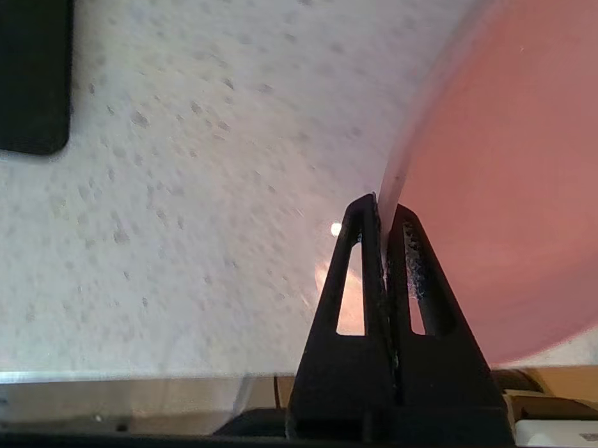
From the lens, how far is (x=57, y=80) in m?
0.115

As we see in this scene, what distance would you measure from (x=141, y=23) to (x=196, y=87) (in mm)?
22

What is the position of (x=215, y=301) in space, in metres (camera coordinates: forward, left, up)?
(0.177, 0.034, -0.033)

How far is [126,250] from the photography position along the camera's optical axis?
0.503ft

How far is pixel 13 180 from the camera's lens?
0.428 ft

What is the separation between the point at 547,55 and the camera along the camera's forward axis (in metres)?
0.138

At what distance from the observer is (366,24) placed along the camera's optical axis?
130 millimetres

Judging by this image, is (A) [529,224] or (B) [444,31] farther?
(A) [529,224]

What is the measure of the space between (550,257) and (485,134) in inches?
3.23

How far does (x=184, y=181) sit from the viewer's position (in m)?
0.144

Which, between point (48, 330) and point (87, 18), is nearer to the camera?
point (87, 18)

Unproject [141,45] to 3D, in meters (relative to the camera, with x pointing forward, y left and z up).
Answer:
(0.118, 0.043, 0.049)

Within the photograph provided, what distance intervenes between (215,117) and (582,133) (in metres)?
0.145

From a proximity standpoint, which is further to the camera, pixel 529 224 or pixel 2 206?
pixel 529 224

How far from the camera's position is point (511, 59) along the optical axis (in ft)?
0.450

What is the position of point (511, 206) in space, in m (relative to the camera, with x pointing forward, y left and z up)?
(0.171, -0.092, 0.007)

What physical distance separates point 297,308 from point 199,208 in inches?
2.69

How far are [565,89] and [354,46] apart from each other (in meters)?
0.085

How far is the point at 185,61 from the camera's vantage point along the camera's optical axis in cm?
12.3

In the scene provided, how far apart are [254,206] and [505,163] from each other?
3.97 inches

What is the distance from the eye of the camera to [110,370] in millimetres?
181
